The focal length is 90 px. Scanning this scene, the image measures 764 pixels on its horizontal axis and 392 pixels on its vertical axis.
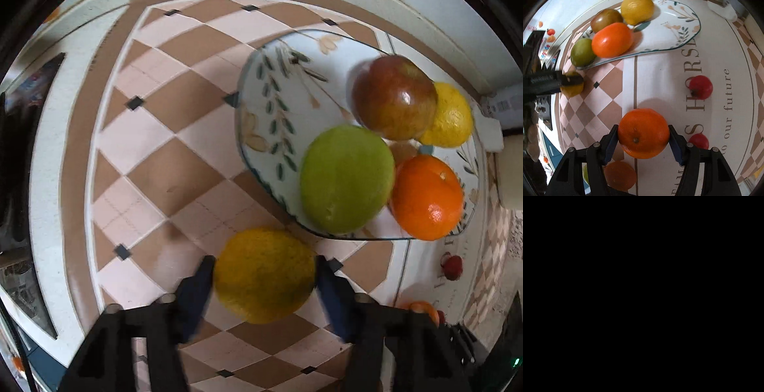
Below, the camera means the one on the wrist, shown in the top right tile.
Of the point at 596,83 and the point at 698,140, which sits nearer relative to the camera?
the point at 698,140

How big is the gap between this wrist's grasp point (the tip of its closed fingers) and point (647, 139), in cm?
4.7

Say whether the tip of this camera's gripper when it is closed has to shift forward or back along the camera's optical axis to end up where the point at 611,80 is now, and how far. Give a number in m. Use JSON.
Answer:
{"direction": "forward", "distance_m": 0.025}

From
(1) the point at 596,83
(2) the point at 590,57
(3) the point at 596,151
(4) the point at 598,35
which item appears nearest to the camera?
(3) the point at 596,151

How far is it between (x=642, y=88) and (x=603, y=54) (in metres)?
0.076

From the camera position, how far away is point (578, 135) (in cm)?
18.3

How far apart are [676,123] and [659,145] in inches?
1.94

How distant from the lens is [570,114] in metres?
0.196

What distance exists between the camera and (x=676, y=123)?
121 mm

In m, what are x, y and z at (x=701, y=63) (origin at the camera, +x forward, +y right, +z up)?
(0.111, 0.088, 0.058)

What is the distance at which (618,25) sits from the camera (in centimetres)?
9.0

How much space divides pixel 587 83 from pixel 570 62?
0.485ft

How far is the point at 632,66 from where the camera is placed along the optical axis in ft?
0.468

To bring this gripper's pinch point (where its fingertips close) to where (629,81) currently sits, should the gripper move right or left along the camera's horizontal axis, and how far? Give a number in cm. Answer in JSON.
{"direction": "left", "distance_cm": 2.2}

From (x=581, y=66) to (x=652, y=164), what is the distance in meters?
0.217

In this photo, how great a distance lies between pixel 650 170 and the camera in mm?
129

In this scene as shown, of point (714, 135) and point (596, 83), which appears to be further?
point (596, 83)

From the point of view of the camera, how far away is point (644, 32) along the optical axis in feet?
0.426

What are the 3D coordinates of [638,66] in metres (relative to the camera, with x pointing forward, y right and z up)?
(0.140, -0.007, 0.056)

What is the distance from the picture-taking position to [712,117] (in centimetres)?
10.5

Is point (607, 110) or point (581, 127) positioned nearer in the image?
point (607, 110)

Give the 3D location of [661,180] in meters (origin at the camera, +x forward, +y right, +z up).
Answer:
(0.123, 0.033, -0.143)

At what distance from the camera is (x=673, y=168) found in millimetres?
118

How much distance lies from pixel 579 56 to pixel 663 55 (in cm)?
14.1

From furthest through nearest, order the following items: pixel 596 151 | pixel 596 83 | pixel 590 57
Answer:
pixel 596 83 > pixel 590 57 > pixel 596 151

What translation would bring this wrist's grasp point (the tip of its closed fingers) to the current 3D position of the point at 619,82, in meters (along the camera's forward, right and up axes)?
(0.019, -0.039, 0.069)

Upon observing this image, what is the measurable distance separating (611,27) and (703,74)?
0.145 m
